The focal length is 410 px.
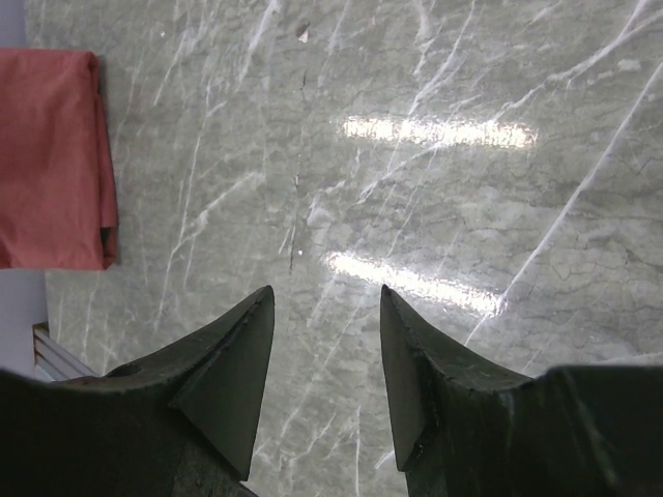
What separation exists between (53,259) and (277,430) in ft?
1.125

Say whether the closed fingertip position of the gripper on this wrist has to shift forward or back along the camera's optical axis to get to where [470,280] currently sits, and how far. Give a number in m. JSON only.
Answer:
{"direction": "forward", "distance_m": 0.098}

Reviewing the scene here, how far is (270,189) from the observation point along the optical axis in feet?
1.088

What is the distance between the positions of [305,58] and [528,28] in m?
0.152

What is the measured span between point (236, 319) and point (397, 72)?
0.206 metres

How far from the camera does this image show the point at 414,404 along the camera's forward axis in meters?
0.079

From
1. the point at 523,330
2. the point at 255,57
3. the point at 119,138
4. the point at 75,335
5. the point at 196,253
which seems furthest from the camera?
the point at 75,335

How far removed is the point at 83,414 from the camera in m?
0.046

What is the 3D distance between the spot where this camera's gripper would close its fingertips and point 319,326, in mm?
178

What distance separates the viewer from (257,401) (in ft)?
0.400

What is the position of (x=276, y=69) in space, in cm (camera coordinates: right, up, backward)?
(-4.9, 13.6, -31.2)

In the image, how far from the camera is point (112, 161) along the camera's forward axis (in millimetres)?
469

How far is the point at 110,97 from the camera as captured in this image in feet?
1.490

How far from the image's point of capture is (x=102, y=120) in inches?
17.98

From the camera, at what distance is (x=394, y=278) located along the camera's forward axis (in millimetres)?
277

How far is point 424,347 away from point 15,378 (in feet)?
0.237

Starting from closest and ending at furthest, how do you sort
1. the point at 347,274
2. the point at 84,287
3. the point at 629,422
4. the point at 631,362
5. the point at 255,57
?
the point at 629,422, the point at 631,362, the point at 347,274, the point at 255,57, the point at 84,287

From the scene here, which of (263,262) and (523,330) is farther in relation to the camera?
(263,262)

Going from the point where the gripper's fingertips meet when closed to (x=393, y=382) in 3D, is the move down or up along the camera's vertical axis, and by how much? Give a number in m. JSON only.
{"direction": "down", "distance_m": 0.019}

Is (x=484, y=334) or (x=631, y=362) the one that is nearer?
(x=631, y=362)

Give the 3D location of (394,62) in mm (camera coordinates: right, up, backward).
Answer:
(34, 116, -256)

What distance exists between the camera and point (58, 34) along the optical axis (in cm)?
50.4

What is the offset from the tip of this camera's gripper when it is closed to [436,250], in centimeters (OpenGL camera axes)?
(6.6, 1.6, -10.8)

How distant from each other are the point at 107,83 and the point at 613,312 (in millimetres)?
519

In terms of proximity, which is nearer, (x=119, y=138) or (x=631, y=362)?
(x=631, y=362)

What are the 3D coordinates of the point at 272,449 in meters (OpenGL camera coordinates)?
(-0.062, -0.188, -0.373)

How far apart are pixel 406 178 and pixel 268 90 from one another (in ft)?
0.455
